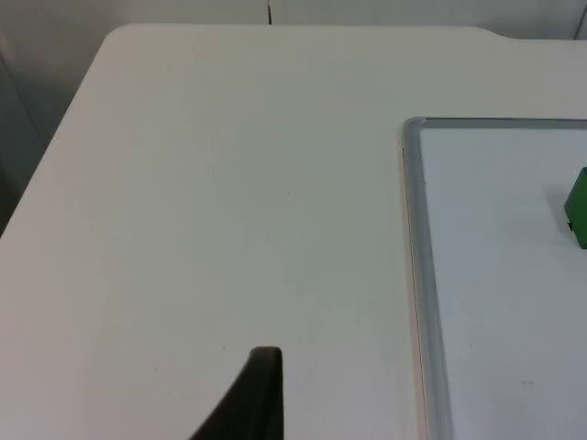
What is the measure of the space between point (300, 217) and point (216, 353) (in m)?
0.15

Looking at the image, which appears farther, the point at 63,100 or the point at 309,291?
the point at 63,100

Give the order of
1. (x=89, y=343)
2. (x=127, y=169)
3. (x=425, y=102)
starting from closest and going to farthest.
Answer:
(x=89, y=343) < (x=127, y=169) < (x=425, y=102)

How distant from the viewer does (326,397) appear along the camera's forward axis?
0.39 metres

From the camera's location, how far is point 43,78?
815 mm

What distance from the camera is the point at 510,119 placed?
0.59 metres

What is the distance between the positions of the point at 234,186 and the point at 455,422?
28.5cm

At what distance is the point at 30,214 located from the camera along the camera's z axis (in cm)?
51.7

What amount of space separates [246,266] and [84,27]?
478 mm

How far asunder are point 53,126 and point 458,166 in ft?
2.09

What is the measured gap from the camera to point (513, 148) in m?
0.56

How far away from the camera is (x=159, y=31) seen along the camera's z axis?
731 millimetres

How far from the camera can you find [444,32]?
28.07 inches

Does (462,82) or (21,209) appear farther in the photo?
(462,82)

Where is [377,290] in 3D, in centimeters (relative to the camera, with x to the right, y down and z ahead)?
(6.4, 4.8, 45.2)

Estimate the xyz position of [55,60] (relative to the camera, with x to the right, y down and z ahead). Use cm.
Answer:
(-33.8, -23.6, 79.4)

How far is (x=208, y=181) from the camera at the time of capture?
54.2 centimetres
